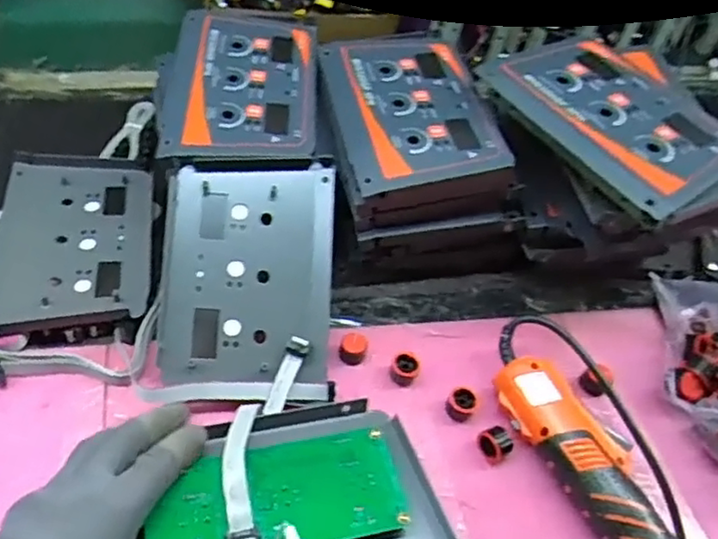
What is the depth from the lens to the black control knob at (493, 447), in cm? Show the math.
Opposite edges: (483, 431), (505, 458)
Physical size across the view ≈ 2.6 cm
Size in pixels = √((505 − 483)² + (458 − 431)²) = 35 px
Focal length ≈ 660 px
Depth = focal length × physical size ÷ size in pixels = 660 × 2.6 ÷ 35 = 49.0 cm
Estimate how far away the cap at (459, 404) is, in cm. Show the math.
Opposite edges: (460, 387), (460, 422)
Physical size across the view ≈ 2.7 cm
Size in pixels = 422 − 387 = 35 px
Depth = focal length × physical size ÷ size in pixels = 660 × 2.7 ÷ 35 = 50.9 cm
